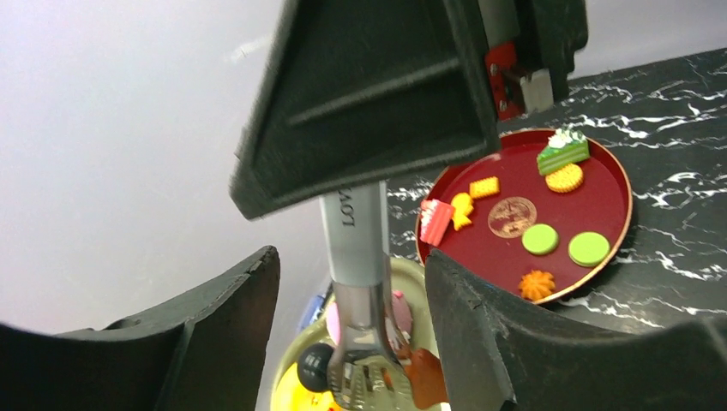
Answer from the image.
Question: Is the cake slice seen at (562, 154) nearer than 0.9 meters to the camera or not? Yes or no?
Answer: Yes

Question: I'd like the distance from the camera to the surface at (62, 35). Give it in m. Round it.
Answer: 0.47 meters

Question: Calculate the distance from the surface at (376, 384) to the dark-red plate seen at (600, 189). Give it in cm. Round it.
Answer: 46 centimeters

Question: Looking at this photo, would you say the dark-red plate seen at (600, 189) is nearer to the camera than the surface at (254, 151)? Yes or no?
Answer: No

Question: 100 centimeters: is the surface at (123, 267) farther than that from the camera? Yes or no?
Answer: No

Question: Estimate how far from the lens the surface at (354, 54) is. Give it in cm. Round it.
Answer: 9 centimeters

